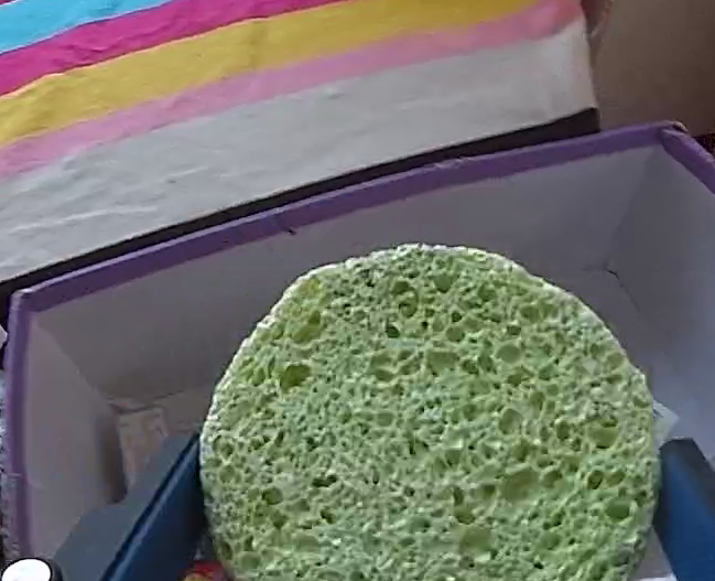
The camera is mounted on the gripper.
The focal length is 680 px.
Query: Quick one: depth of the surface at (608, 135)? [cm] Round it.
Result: 27 centimetres from the camera.
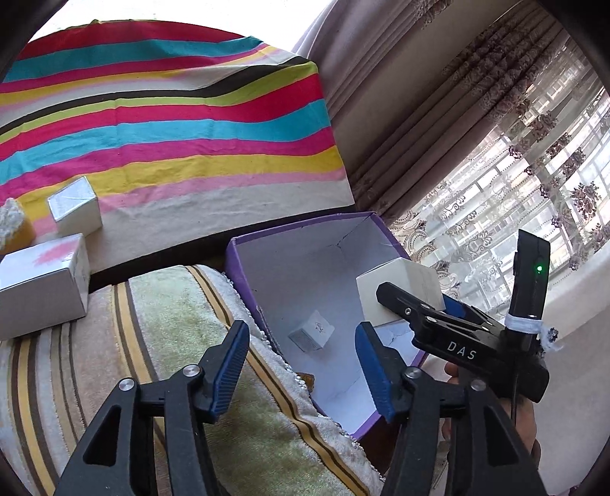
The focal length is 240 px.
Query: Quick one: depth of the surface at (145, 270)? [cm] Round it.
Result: 17 centimetres from the camera.
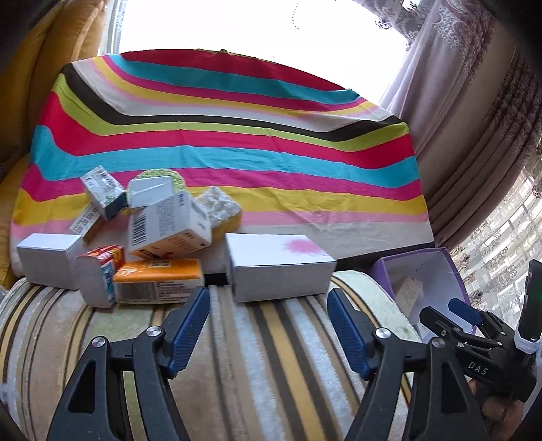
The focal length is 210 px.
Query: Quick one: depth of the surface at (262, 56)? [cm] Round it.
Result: 48 centimetres from the camera.
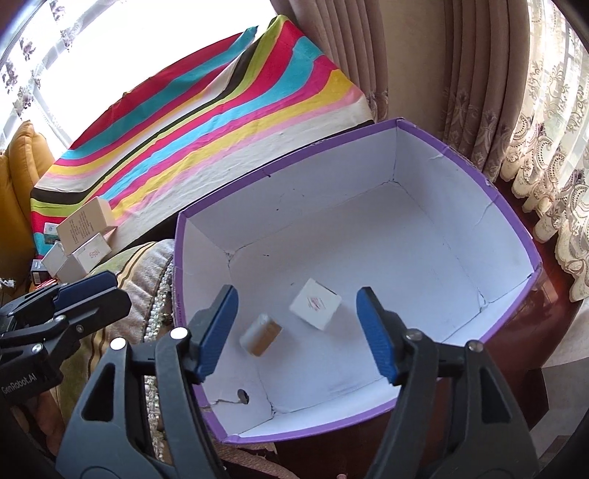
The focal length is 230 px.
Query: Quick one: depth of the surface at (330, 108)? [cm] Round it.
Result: 30 centimetres from the camera.
